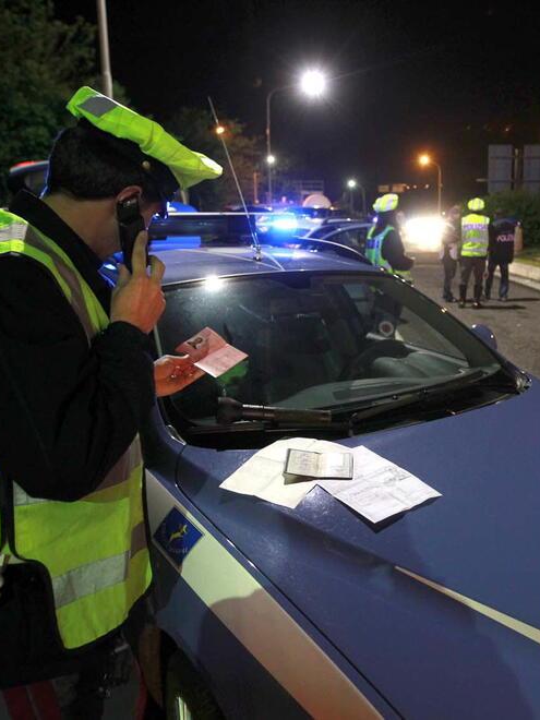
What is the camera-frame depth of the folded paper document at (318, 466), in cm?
192.2
